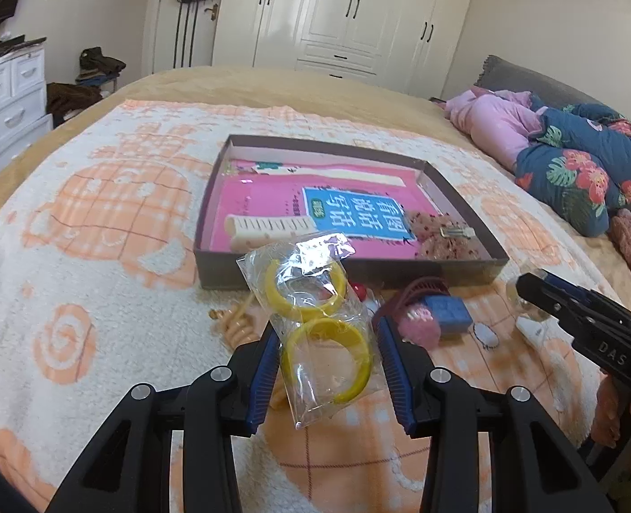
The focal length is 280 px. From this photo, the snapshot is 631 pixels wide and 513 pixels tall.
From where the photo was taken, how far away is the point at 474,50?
1.78 m

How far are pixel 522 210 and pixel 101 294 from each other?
666 mm

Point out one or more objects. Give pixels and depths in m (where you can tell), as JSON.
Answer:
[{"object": "shallow brown box", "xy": [352, 271]}, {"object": "blue block", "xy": [451, 314], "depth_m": 0.191}]

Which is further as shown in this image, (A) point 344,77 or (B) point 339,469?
(A) point 344,77

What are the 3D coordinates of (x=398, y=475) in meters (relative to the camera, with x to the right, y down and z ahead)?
(0.046, 0.126, 0.117)

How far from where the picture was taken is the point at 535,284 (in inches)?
5.71

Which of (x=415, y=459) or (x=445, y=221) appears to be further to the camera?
(x=445, y=221)

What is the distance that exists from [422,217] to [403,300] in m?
0.14

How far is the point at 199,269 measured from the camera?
0.18 meters

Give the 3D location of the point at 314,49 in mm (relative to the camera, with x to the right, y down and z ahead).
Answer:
(-37, -1896, 2024)

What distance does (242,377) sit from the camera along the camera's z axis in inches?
3.04

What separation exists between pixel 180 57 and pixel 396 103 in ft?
8.59

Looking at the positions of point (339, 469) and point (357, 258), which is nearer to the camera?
point (339, 469)

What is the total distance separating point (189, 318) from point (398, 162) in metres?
0.36

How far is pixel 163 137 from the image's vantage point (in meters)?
0.37

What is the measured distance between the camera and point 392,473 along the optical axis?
11.7cm

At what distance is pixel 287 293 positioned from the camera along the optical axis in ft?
0.36

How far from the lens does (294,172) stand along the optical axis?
1.147ft
